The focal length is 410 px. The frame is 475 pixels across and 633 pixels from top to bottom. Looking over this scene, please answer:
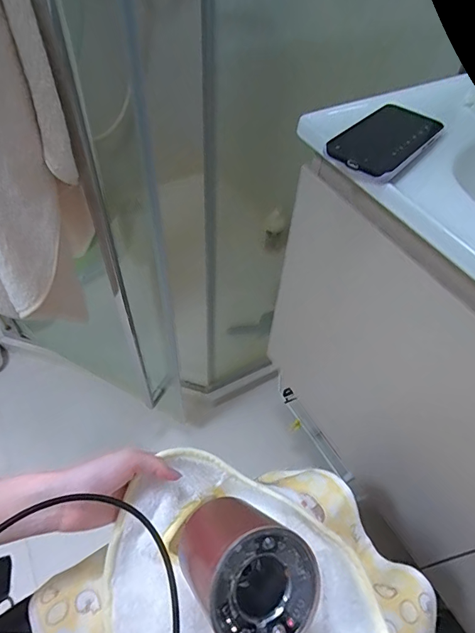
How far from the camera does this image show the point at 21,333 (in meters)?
1.199

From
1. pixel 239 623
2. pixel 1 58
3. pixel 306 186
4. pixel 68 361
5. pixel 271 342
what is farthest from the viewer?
pixel 68 361

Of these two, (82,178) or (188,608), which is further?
(82,178)

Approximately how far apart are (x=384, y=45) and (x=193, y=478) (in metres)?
0.999

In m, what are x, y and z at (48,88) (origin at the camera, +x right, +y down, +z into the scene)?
(-0.172, -0.207, 0.372)

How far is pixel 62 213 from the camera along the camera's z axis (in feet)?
1.819

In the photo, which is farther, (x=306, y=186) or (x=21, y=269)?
(x=306, y=186)

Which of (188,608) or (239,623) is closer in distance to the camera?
(239,623)

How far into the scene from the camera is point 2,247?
41.8cm

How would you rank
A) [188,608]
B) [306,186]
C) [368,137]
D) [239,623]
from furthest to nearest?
1. [306,186]
2. [368,137]
3. [188,608]
4. [239,623]

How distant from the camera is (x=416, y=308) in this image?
0.761 metres

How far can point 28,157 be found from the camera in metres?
0.406

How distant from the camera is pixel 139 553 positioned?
0.395 metres

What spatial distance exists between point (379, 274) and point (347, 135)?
1.239 ft

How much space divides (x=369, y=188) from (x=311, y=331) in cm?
46.9

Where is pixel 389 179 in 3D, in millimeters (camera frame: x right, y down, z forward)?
(146, -132, 396)

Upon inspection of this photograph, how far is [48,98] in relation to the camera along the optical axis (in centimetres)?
37.9

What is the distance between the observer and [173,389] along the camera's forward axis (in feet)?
3.614

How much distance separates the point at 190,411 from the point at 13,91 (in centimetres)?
88.2

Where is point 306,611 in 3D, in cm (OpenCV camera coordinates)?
(4.5, 19.1, 26.6)

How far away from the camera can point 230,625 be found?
250 mm

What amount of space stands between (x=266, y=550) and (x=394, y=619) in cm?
25.4

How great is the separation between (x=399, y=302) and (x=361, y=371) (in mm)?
166
